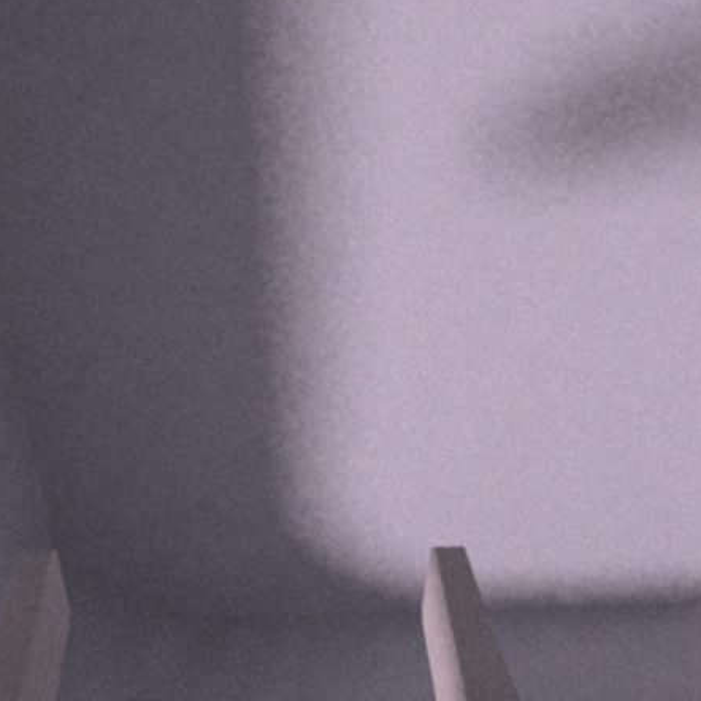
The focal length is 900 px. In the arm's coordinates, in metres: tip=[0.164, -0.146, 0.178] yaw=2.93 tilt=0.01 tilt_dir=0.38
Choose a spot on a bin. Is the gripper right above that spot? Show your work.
Bin: pixel (264, 303)
Going straight down, the gripper lands at: (249, 249)
Gap right in the image ≈ 0.003 m
Gap up in the image ≈ -0.015 m
Image right, in the arm's axes = (cos(yaw), sin(yaw)) = (cos(2.93), sin(2.93)) = (-0.978, 0.210)
Image up, in the arm's axes = (-sin(yaw), cos(yaw)) = (-0.210, -0.978)
Move = gap right * image right + gap up * image up = 0.003 * (-0.978, 0.210) + (-0.015) * (-0.210, -0.978) = (0.000, 0.015) m
New position = tip + move = (0.164, -0.146) + (0.000, 0.015) = (0.164, -0.131) m
Distance to move = sqrt(0.000^2 + 0.015^2) = 0.015 m
Lined up (within 0.02 m)? 0.015 < 0.02, so yes
